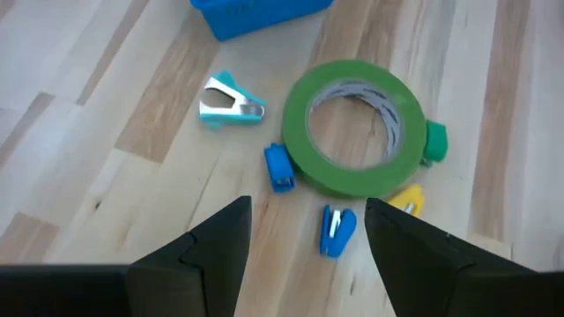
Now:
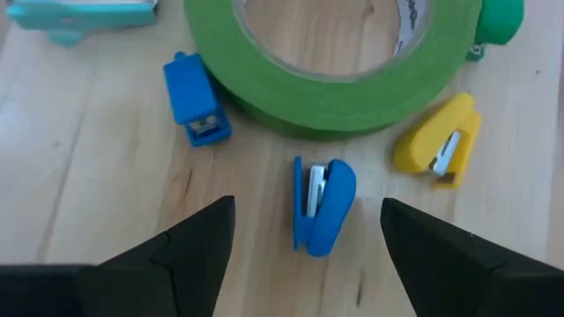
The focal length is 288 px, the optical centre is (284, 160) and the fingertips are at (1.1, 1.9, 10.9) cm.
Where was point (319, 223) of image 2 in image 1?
[335, 240]
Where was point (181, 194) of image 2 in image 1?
[261, 217]
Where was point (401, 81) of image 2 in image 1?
[383, 174]
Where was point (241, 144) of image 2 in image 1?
[297, 195]
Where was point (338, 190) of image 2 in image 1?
[347, 224]
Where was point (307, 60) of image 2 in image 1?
[336, 156]
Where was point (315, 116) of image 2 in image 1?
[338, 184]
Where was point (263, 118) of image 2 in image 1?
[311, 181]
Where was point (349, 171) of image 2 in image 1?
[353, 215]
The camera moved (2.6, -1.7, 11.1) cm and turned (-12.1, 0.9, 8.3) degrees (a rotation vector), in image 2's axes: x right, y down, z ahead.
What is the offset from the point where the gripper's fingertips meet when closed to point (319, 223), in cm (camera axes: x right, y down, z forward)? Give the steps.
In image 1: (335, 240)
Lens distortion: small
Without the rotation = (335, 240) rotated by (12.1, -0.9, -8.3) degrees = (335, 170)
Disparity in y = 170 - 223 = -53 px
Pixels from centre = 170 - 160 = 10 px
Depth = (focal length · move down - pixels from centre · move ahead) / disparity = (288 · (-1.7) - 10 · 11.1) / (-53) = (-489.6 - 111) / (-53) = -600.6 / (-53) = 11.3 cm
Right of the camera = (x - centre x) · depth / focal length = (319 - 284) · 11.3 / 288 = 1.4 cm
Down from the camera = (y - centre y) · depth / focal length = (223 - 160) · 11.3 / 288 = 2.5 cm
From the fingertips = (right, down, depth) - fingertips = (1.4, 2.5, 11.3) - (1.1, 1.9, 10.9) = (0.3, 0.6, 0.4) cm
Between the fingers? yes
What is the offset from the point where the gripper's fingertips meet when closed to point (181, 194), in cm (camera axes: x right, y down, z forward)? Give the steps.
In image 1: (261, 217)
Lens distortion: small
Without the rotation = (261, 217) rotated by (12.1, -0.9, -8.3) degrees = (261, 159)
Disparity in x = 261 - 181 = 80 px
Pixels from centre = 261 - 284 = -23 px
Depth = (focal length · move right - pixels from centre · move ahead) / disparity = (288 · 2.6 - (-23) · 11.1) / 80 = (748.8 - (-255.3)) / 80 = 1004.1 / 80 = 12.6 cm
Right of the camera = (x - centre x) · depth / focal length = (181 - 284) · 12.6 / 288 = -4.5 cm
Down from the camera = (y - centre y) · depth / focal length = (194 - 160) · 12.6 / 288 = 1.5 cm
From the fingertips = (right, down, depth) - fingertips = (-4.5, 1.5, 12.6) - (1.1, 1.9, 10.9) = (-5.6, -0.4, 1.7) cm
Between the fingers? no
